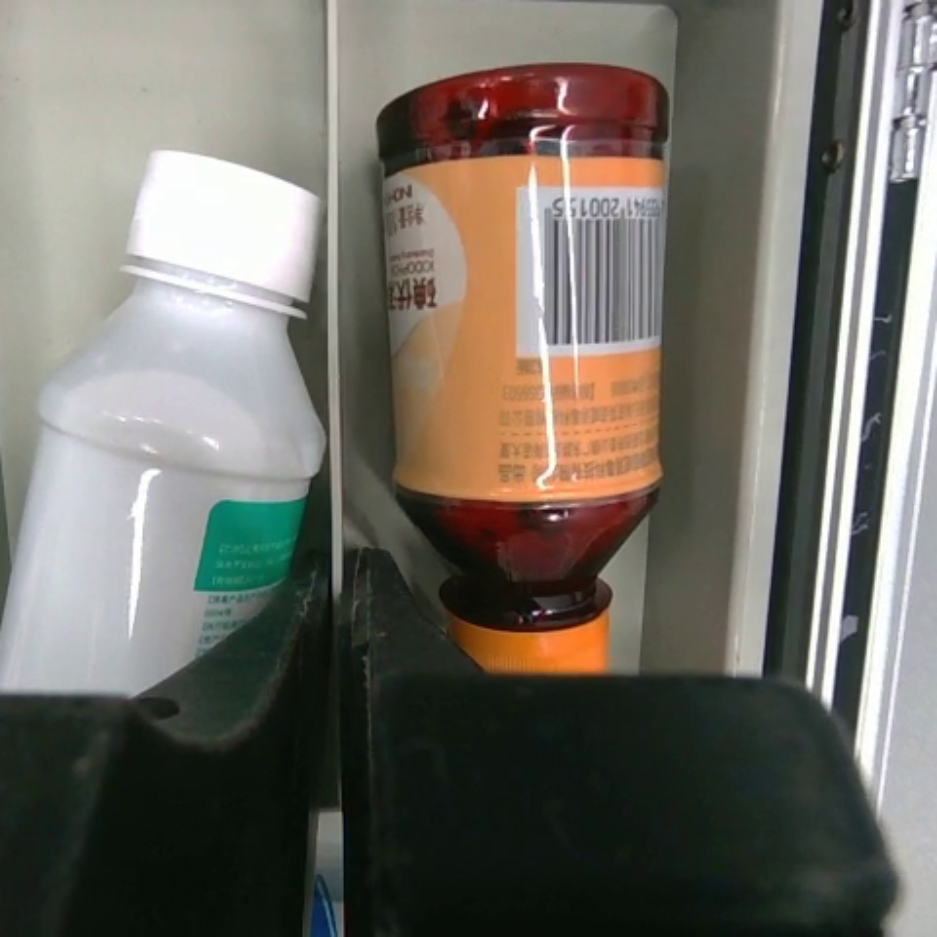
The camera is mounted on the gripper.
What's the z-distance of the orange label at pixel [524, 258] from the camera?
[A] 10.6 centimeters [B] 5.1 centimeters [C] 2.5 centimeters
[A]
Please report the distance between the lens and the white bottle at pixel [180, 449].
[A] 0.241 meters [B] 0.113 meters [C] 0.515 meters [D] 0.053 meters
[B]
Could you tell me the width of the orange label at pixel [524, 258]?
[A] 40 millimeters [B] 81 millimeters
[A]
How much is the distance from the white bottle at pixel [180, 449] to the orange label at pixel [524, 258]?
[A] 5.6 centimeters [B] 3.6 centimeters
[A]
